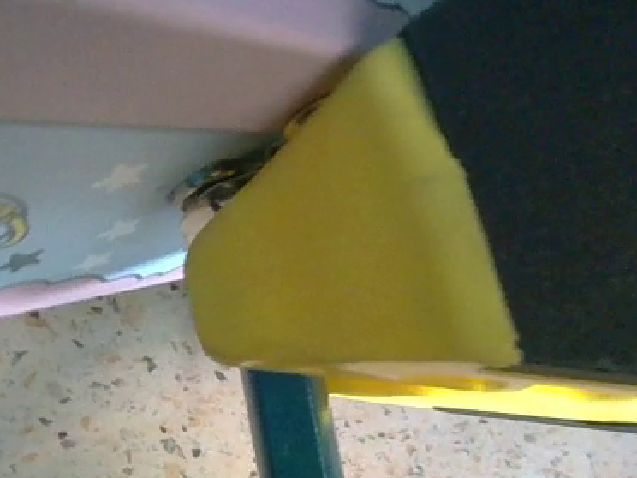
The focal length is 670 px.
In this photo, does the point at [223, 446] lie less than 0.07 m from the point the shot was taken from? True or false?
False
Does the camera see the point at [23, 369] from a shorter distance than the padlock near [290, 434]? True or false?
False
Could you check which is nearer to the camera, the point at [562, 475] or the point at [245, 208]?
The point at [245, 208]
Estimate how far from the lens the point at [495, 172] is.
0.064 m
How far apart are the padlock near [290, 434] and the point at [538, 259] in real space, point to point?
0.042 m
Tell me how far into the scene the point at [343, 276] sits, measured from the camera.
0.070 m
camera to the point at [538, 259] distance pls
0.061 m
